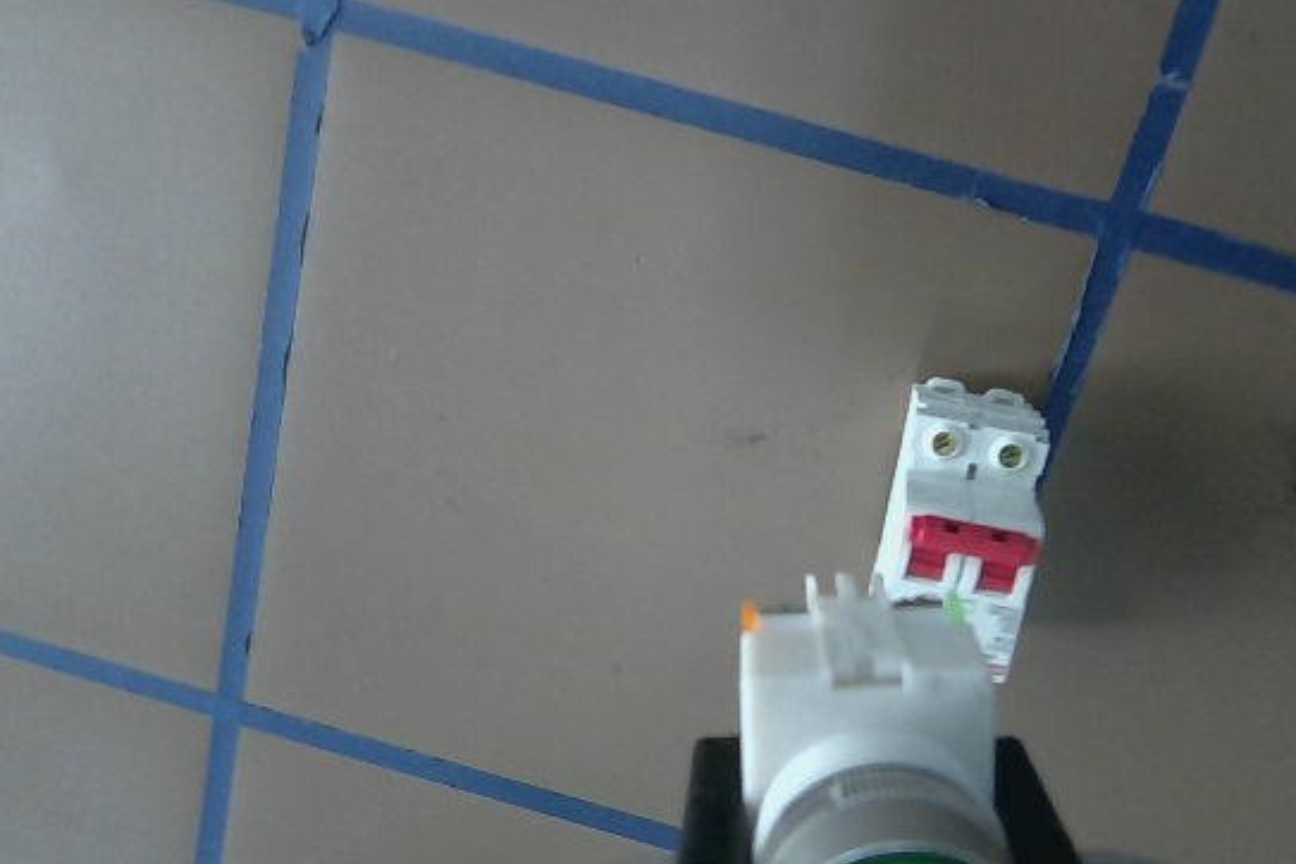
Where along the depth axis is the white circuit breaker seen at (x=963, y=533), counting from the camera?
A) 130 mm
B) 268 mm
B
